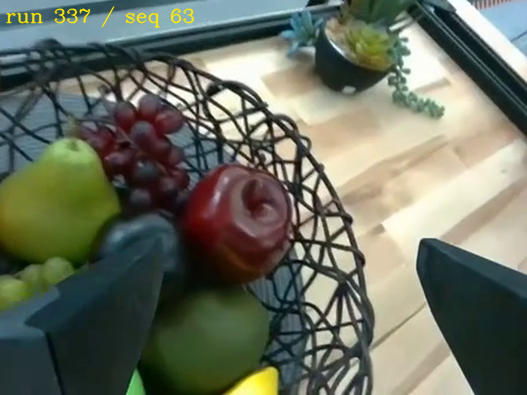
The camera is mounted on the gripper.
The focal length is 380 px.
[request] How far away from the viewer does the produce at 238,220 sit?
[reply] 22.4 cm
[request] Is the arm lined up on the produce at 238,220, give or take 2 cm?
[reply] Nope
